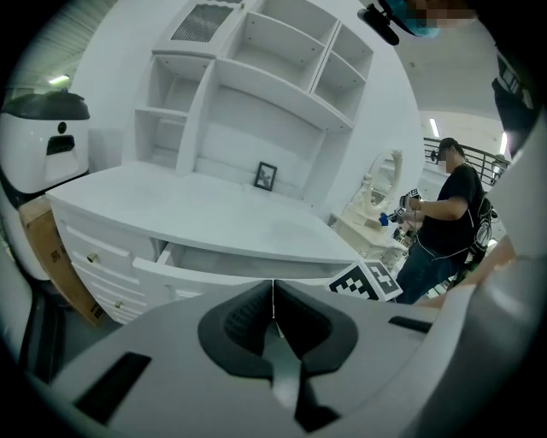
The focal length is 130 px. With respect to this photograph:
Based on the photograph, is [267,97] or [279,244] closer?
[279,244]

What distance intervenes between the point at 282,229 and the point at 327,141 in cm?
71.1

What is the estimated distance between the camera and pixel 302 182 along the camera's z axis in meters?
0.90

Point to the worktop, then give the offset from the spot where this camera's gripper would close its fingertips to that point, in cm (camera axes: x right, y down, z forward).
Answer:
[214, 213], offset (-17.5, -6.5, 22.7)

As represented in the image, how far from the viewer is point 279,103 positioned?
0.60m

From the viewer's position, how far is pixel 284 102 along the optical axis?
1.866 feet

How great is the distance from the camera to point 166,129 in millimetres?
517

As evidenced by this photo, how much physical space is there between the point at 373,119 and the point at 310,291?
141.0 cm

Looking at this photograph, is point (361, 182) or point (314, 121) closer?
point (314, 121)

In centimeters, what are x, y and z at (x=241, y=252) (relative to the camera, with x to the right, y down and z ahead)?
(-6.9, 7.3, 25.6)

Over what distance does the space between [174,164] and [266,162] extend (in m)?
0.56

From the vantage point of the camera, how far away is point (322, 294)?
0.246 ft

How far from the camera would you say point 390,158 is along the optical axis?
1.01 meters

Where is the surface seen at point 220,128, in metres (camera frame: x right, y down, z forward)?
(-0.312, -0.507, 0.621)

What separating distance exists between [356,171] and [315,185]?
0.53m

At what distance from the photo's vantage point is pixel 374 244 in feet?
2.43

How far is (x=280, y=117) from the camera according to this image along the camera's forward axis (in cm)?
67.3

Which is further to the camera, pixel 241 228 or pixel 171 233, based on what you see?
pixel 241 228
